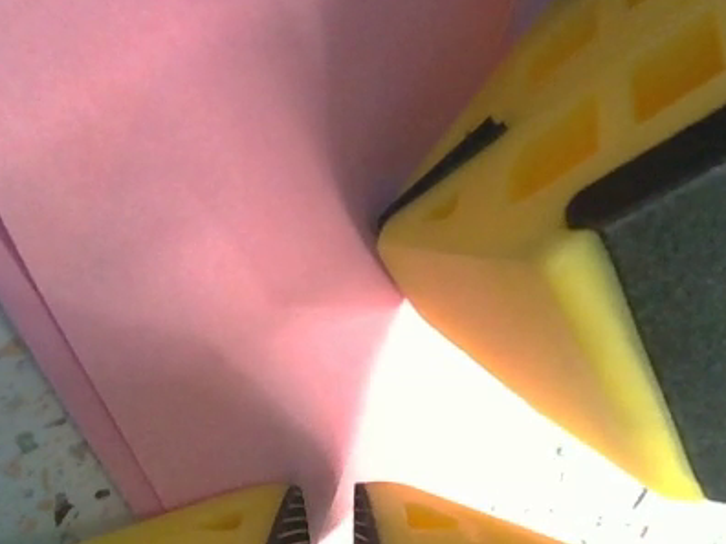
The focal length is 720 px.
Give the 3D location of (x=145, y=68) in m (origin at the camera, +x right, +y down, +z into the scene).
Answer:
(-0.021, -0.020, 0.068)

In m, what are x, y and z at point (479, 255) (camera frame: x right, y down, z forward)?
(0.010, -0.001, 0.064)

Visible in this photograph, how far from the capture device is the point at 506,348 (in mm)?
75

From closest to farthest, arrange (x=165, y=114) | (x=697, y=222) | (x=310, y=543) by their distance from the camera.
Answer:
(x=697, y=222) < (x=165, y=114) < (x=310, y=543)

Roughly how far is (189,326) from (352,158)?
0.091 feet

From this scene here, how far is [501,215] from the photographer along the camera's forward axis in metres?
0.065

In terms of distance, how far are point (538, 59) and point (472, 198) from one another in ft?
0.070

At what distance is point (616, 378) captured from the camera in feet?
0.205

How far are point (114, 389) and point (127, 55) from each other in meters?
0.034

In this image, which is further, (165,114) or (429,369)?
(429,369)

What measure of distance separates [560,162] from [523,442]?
0.216 feet

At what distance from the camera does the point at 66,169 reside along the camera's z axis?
6.6 cm

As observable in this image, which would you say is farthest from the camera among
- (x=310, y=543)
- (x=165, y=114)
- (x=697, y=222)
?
(x=310, y=543)

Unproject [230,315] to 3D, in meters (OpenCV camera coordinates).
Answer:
(-0.015, 0.005, 0.081)

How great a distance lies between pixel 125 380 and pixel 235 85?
34mm

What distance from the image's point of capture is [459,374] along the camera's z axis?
0.105m

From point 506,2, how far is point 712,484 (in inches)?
2.44

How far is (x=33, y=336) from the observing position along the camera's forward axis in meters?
0.068

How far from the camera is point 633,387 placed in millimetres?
62

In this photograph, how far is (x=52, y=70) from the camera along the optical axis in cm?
6.4

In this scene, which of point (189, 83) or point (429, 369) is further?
point (429, 369)

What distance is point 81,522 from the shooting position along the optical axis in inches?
2.99
